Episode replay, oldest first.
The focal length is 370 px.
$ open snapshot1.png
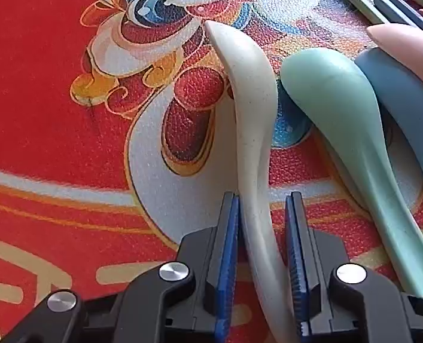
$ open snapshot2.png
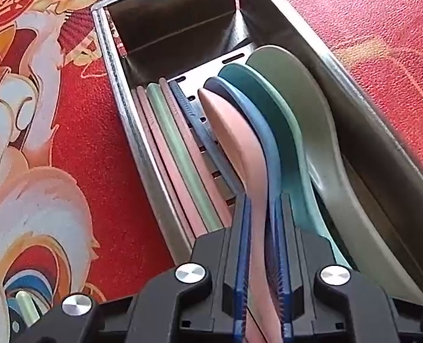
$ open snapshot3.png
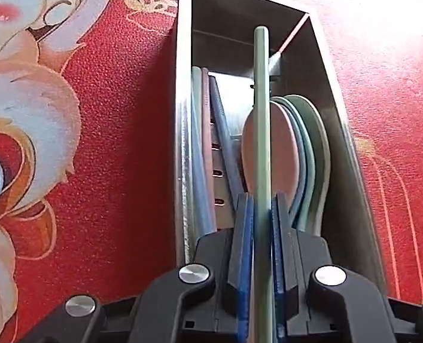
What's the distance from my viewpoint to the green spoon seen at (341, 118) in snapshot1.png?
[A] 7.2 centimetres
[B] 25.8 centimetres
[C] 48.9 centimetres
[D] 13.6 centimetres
[D]
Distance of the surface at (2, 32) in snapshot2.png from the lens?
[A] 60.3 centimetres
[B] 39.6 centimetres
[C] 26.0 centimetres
[C]
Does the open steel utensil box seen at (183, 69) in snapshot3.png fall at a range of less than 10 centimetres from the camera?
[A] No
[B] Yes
[A]
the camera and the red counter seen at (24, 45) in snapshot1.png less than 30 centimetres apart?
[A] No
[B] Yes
[B]
